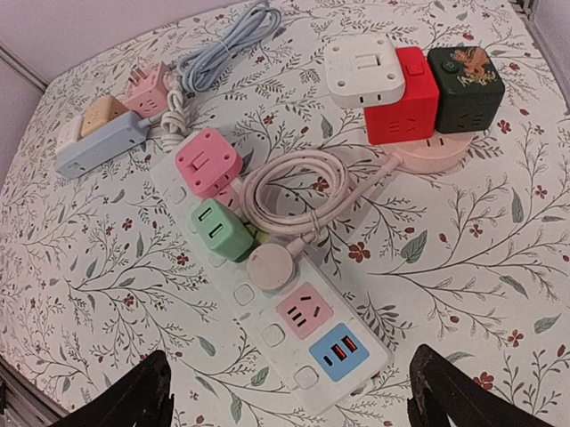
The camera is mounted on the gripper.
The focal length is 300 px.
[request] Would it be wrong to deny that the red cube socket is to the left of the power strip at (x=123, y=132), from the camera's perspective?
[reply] no
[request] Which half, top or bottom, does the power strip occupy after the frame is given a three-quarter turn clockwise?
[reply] bottom
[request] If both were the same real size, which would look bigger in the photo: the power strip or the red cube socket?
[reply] the red cube socket
